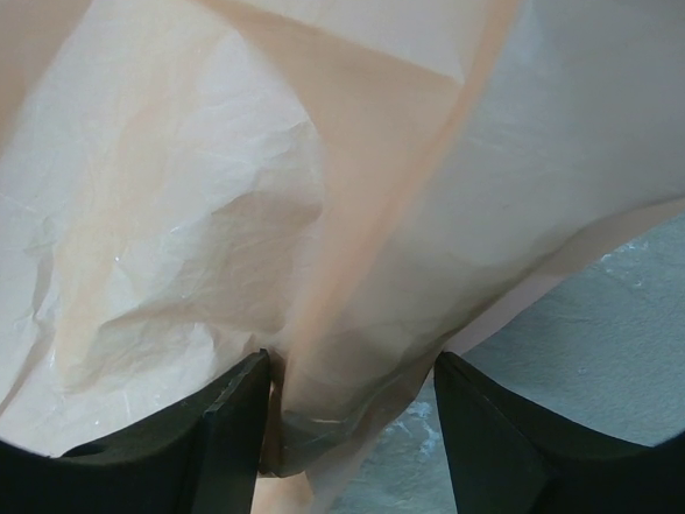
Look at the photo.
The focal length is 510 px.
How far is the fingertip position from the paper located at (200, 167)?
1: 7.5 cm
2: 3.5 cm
1: 7.5 cm
